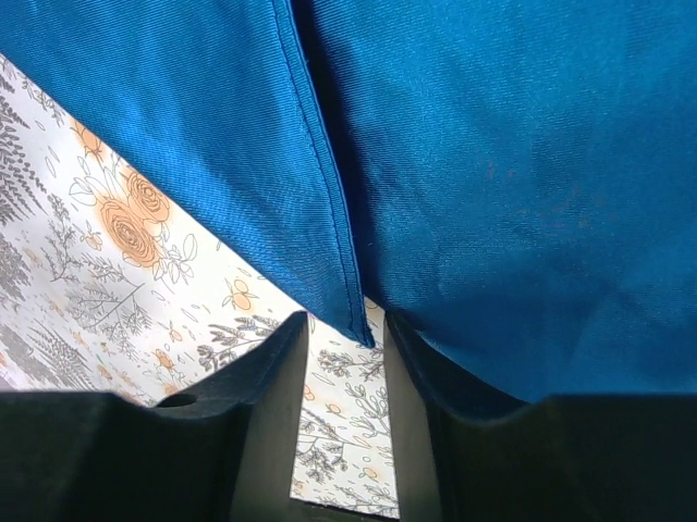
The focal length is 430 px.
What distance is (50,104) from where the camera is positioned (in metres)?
0.20

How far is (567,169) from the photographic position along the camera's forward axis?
4.06 inches

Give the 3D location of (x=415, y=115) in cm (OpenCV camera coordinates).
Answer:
(1.8, -4.0, 11.5)

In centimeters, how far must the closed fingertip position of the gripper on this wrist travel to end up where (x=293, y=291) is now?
2.3

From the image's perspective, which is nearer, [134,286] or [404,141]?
[404,141]

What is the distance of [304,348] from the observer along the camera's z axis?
0.431 feet

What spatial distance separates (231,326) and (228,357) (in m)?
0.03

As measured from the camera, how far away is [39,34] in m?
0.16

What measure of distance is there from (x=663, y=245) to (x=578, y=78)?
0.04 m

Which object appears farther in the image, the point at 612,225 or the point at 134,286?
the point at 134,286

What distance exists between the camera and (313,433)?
259 mm

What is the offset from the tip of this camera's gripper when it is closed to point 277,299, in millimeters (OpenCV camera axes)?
(-32, -3, 49)

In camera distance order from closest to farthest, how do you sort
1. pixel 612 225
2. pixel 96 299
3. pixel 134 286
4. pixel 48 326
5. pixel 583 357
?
pixel 612 225 → pixel 583 357 → pixel 134 286 → pixel 96 299 → pixel 48 326

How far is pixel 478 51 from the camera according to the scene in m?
0.10

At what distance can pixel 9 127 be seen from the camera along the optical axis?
231mm

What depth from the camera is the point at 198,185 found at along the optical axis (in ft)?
0.51

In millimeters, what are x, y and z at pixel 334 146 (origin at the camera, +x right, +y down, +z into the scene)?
(-4, -37, 131)

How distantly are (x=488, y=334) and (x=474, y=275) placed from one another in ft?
0.07

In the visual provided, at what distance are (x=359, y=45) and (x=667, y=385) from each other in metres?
0.13

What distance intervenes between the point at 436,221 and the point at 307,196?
4.3cm

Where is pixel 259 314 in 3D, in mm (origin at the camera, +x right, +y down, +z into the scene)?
(-44, 24, 213)

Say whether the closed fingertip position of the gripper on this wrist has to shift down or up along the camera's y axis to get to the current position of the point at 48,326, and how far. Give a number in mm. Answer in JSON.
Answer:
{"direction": "down", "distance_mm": 41}

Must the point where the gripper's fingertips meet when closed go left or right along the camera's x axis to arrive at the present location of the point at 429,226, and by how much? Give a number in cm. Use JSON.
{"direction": "right", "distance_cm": 2.6}

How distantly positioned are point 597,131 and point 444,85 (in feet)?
0.12

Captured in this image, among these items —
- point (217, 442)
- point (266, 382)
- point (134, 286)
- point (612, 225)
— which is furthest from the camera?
point (134, 286)

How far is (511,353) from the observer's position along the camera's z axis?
0.14m

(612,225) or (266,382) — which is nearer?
(266,382)
